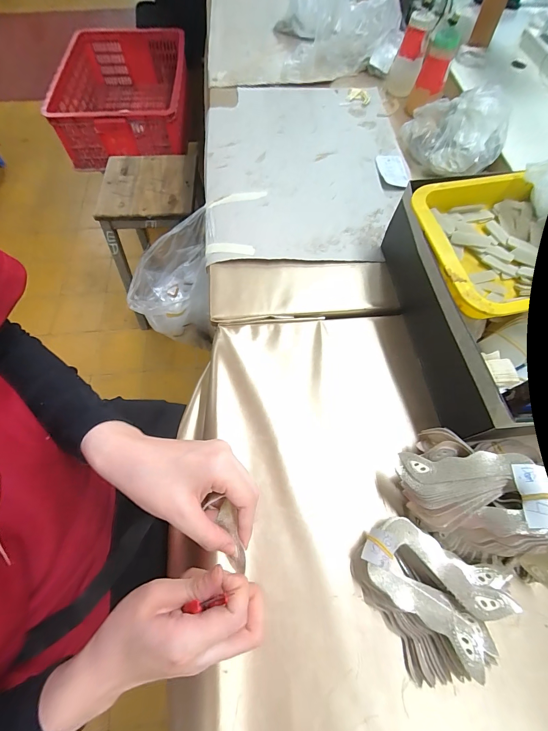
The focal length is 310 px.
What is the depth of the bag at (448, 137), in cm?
56.5
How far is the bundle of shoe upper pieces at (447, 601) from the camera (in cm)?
30.3
